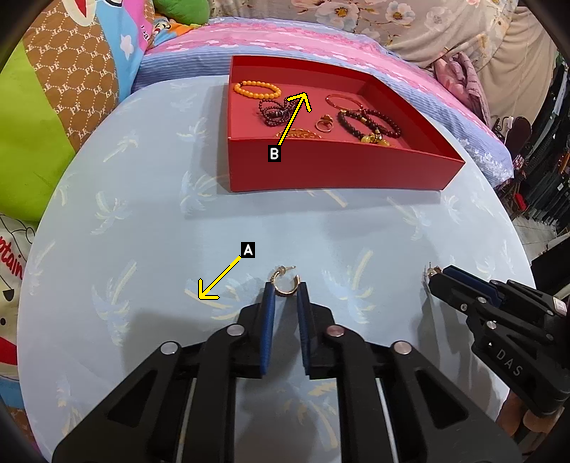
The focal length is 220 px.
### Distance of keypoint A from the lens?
about 11.8 cm

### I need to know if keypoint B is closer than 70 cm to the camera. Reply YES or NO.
YES

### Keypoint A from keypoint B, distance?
about 30.1 cm

